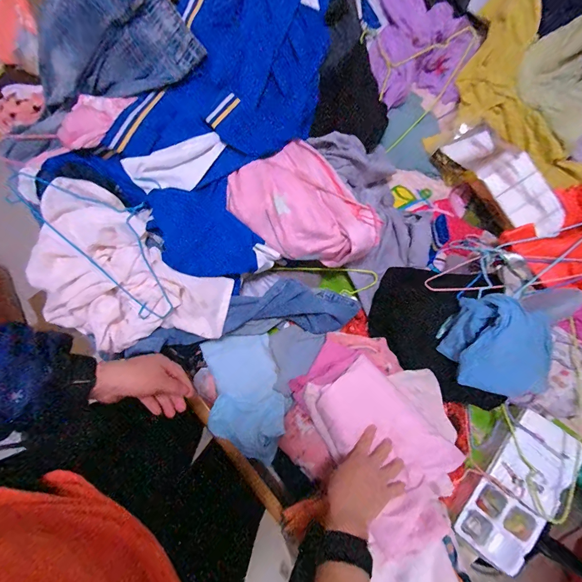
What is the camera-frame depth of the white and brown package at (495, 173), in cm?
70.2
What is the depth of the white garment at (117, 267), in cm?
59.5
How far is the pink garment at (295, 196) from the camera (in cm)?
63.0
